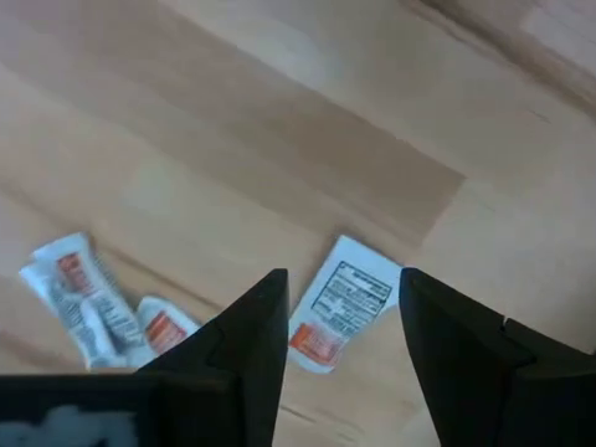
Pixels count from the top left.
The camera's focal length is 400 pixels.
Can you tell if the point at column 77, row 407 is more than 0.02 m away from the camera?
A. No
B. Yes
B
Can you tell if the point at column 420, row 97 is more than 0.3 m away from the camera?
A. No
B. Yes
A
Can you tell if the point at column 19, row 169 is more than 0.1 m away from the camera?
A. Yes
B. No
A
